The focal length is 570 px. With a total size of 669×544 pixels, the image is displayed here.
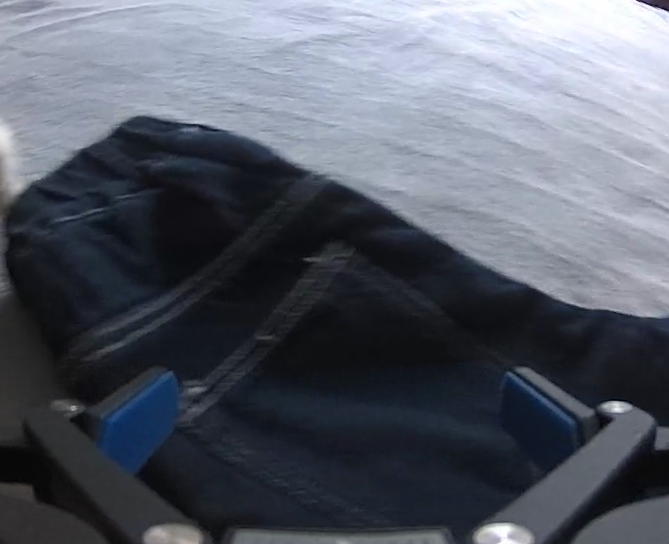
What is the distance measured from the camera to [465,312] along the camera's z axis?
25.0 centimetres

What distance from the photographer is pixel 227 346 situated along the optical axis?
0.698 feet

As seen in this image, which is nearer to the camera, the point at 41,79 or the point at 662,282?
the point at 662,282

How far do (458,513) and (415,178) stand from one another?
0.226 meters

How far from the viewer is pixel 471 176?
368mm

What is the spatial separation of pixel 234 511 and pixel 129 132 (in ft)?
0.576

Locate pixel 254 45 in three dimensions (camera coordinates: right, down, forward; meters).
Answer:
(-0.073, -0.204, 0.478)

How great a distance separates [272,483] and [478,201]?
23.3 cm

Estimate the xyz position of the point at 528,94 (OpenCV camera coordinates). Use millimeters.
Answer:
(186, -168, 501)

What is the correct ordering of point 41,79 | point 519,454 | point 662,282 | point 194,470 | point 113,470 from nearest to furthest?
point 113,470
point 194,470
point 519,454
point 662,282
point 41,79

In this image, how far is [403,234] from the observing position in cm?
26.0

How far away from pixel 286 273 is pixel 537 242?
0.561 ft

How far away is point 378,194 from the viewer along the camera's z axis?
33.6 centimetres

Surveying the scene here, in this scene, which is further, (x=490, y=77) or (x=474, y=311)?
(x=490, y=77)

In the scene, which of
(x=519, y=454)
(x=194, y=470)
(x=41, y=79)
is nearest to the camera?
(x=194, y=470)

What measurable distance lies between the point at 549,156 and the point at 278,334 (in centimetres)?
29.6

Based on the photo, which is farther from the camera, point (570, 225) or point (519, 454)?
point (570, 225)

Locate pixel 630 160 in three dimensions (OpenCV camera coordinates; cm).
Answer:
(26.3, -9.6, 44.7)

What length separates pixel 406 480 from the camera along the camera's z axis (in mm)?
189

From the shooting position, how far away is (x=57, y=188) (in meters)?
0.212

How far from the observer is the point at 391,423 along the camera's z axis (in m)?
0.206

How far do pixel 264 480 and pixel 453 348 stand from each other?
104 mm

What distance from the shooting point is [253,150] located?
10.11 inches
